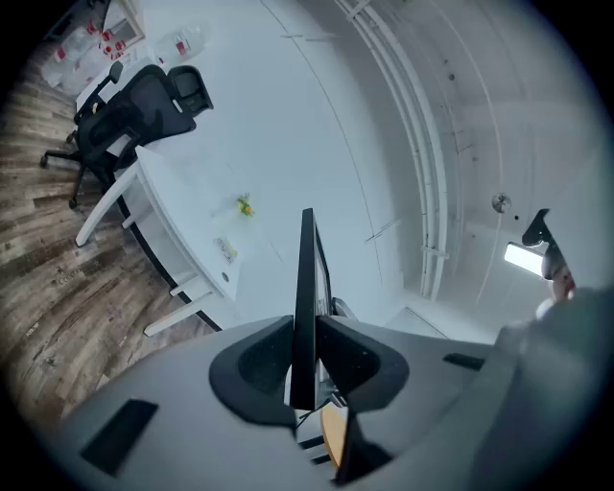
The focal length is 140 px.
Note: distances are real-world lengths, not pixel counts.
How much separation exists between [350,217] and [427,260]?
1.264 meters

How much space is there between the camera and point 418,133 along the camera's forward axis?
983 millimetres

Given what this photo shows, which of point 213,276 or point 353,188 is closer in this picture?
point 213,276

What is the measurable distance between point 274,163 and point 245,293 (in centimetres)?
123.7

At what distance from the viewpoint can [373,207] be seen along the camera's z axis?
1.455 metres

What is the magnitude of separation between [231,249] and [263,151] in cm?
82.5

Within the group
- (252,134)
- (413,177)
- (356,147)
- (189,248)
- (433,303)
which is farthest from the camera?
(433,303)

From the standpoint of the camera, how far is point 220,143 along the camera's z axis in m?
0.908

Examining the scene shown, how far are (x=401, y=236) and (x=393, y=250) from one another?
21.7 cm

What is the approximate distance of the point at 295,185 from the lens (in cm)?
117.8

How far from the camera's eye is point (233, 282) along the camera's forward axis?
0.862 m

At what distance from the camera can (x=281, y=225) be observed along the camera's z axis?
124.9cm

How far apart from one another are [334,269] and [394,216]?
987 millimetres

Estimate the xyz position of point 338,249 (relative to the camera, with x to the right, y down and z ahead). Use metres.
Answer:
(0.334, 0.040, 1.483)

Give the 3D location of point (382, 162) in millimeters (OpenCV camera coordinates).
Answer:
(821, -900, 1330)

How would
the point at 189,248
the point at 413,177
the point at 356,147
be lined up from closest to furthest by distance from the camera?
the point at 189,248 → the point at 356,147 → the point at 413,177

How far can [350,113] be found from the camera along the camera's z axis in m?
1.088

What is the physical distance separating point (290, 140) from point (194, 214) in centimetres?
93.2

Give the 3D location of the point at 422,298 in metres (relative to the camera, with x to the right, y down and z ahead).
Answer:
(1.941, 0.881, 1.956)

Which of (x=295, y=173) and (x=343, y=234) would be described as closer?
(x=295, y=173)

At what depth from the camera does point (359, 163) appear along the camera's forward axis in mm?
1270

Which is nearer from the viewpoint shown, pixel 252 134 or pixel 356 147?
pixel 252 134

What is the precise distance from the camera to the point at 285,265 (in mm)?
1372
